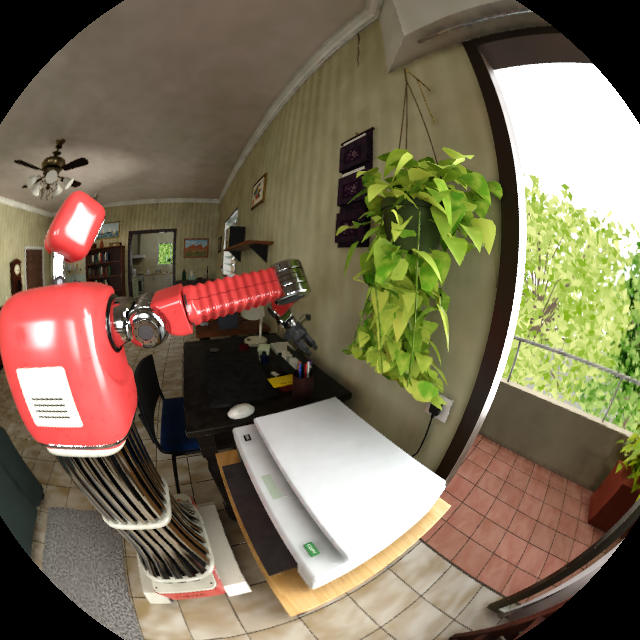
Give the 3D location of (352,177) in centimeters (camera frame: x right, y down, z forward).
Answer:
(13.5, -59.0, 80.2)

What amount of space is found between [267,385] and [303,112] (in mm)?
1784

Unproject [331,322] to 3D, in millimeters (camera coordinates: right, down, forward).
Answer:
(55, 12, 1074)

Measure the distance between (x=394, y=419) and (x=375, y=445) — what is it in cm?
30.1

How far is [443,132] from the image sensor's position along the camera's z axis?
0.45 m

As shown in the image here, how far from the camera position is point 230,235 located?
2351 mm

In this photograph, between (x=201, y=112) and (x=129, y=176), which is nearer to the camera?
(x=201, y=112)

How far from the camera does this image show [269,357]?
121.4 centimetres

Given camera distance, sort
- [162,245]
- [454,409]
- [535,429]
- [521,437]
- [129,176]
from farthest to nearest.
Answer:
1. [162,245]
2. [129,176]
3. [521,437]
4. [535,429]
5. [454,409]

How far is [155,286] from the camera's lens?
7124 mm

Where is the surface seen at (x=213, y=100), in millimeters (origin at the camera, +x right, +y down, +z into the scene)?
(-1015, -2093, 1245)

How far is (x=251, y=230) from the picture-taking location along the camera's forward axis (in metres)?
2.22

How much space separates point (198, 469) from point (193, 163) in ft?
13.05

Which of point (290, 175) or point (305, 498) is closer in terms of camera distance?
point (305, 498)

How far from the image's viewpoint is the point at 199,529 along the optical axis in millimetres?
543

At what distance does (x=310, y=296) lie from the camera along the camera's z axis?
4.025 ft

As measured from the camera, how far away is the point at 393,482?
0.38m

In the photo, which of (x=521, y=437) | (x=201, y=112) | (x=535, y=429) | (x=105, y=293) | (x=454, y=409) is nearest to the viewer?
(x=105, y=293)

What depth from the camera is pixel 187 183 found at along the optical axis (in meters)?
3.41

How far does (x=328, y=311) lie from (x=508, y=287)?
0.80 metres

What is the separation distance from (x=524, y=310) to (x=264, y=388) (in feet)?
12.81

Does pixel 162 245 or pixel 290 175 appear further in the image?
pixel 162 245

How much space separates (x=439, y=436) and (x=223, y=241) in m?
4.71
